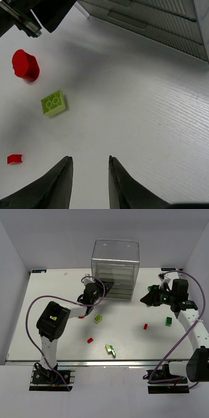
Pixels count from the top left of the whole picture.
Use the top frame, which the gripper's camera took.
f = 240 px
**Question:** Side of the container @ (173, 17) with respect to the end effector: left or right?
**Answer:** Right.

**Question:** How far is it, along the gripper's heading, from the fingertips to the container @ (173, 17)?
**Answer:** About 7in.

